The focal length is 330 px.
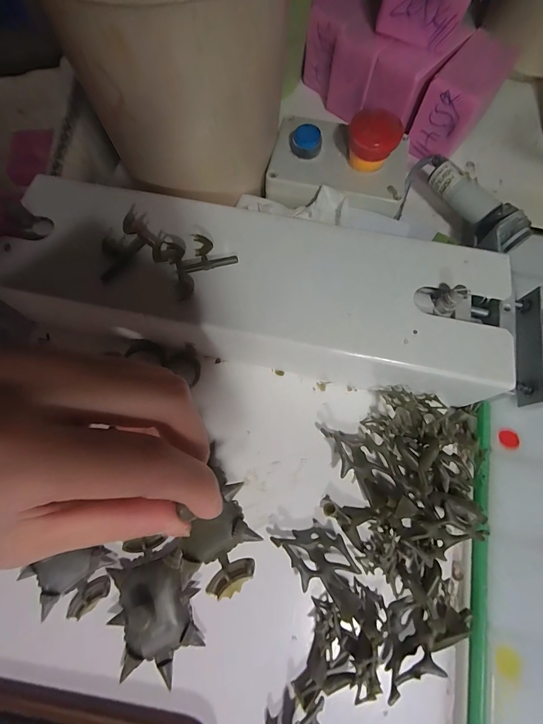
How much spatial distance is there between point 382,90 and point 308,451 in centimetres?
23.9

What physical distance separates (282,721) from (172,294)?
19.1 centimetres

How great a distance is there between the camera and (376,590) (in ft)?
0.520

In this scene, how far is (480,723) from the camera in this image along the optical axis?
0.141 meters

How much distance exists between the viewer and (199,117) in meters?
0.165

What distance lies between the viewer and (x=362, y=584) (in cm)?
16.0

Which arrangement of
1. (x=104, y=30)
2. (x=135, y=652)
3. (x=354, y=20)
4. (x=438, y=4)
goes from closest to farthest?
(x=104, y=30)
(x=135, y=652)
(x=438, y=4)
(x=354, y=20)

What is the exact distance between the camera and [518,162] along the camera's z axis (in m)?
0.267

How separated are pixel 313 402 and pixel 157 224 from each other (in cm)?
12.6

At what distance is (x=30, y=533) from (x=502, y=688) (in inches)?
7.64

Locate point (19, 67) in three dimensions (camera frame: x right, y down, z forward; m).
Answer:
(-0.337, -0.393, 0.432)

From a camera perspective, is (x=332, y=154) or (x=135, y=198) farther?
(x=332, y=154)

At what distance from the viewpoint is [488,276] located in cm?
16.5

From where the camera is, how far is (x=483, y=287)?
0.533 feet

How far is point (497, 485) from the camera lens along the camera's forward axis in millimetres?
170

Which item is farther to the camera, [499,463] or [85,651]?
[499,463]

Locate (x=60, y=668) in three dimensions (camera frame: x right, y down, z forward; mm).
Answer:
(-94, 136, 147)

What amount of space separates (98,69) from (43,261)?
0.284 ft

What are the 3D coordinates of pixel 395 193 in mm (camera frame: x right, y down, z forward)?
(72, -99, 195)

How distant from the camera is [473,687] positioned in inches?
5.76

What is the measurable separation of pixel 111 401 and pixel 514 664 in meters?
0.197

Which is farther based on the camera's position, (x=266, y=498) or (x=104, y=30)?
(x=266, y=498)

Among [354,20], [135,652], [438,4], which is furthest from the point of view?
[354,20]
